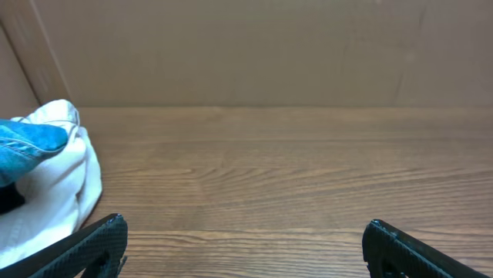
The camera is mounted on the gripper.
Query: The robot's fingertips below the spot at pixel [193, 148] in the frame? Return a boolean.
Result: True
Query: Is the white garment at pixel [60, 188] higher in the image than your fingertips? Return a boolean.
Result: True
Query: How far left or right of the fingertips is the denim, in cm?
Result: left: 18
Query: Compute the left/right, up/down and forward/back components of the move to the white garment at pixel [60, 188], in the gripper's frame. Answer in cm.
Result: left: 23; down: 11; forward: 17
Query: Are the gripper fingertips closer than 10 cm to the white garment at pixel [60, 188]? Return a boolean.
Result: False
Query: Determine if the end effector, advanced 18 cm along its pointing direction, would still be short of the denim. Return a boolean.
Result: False
